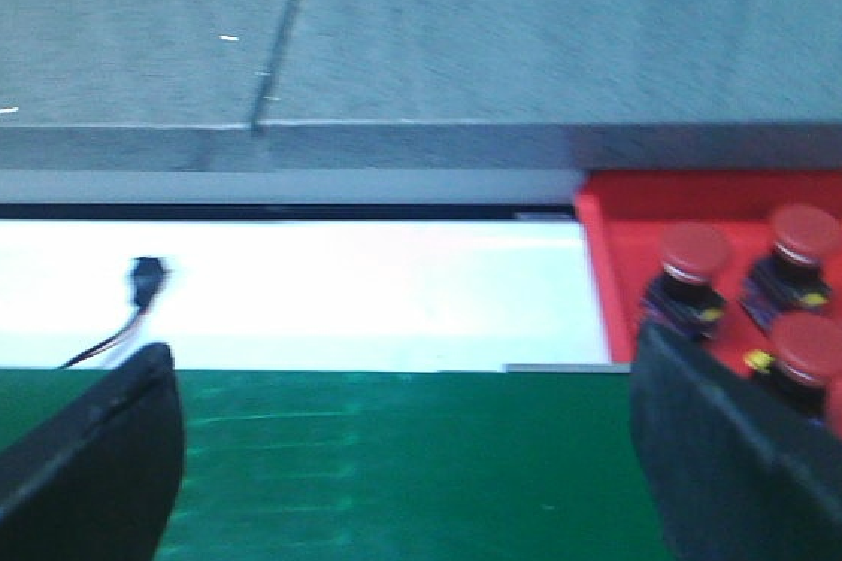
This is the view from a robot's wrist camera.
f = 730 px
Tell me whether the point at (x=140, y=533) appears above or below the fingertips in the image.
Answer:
In the image, the point at (x=140, y=533) is below the fingertips.
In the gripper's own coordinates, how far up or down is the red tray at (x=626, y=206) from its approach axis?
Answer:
You'd move 0.120 m down.
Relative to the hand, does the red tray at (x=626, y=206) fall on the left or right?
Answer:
Right, that's it.
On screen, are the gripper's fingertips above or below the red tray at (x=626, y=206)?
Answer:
In the image, the gripper's fingertips are below the red tray at (x=626, y=206).
